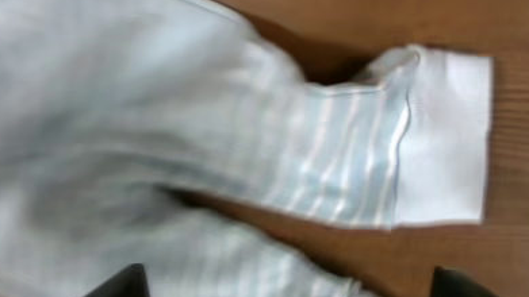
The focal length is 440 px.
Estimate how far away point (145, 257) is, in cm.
23.1
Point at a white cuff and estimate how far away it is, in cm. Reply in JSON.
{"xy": [444, 141], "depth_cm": 17.5}
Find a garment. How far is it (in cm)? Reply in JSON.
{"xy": [102, 93], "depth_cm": 21.0}
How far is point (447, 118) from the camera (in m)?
0.173
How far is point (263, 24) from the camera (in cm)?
18.3
